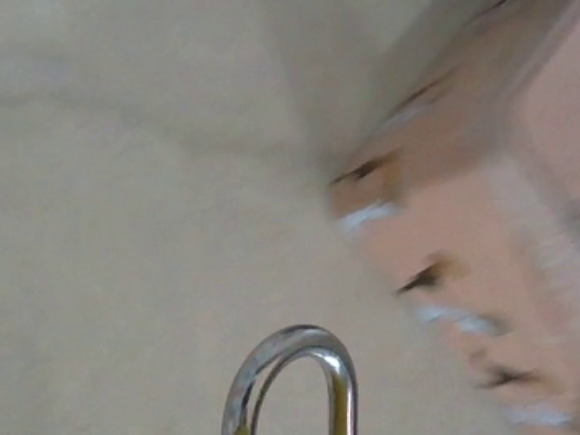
Prompt: Estimate how far from the lens the spot at pixel 567,85 is. [millimeters] Number only.
Response: 186

Prompt: How far off is the spot at pixel 199,406 from whoever took this picture, in millimeters? Number only.
Response: 203

Prompt: Not the pixel distance, the real one: how far is the spot at pixel 199,406 from the spot at pixel 186,51, in millimeters? Number only.
Response: 121

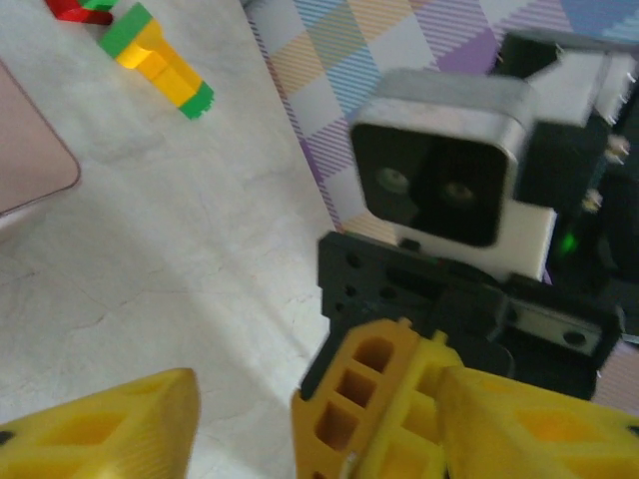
Prompt: Estimate how far from the lens the spot at pixel 202,442 is. [millimeters] Number only.
Response: 316

Prompt: How far off is the spot at pixel 36,149 from whoever took this picture, in millimeters? Number only.
Response: 204

Prompt: Not the pixel distance, the real one: how far is the spot at pixel 566,425 from the spot at pixel 485,158, in millimeters? Number only.
Response: 56

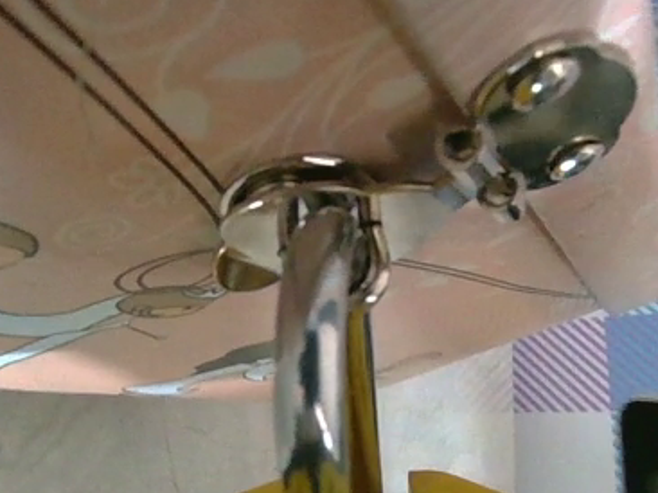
Prompt: Estimate how far from the lens the spot at pixel 232,468 is. [millimeters] Number only.
Response: 225

Prompt: How far off is the spot at pixel 455,376 from whoever took this picture, in millimeters? Number only.
Response: 453

Prompt: Not the pixel distance, the real one: how far is the spot at pixel 556,430 from the spot at pixel 471,90, in millimeters? Number only.
Response: 636

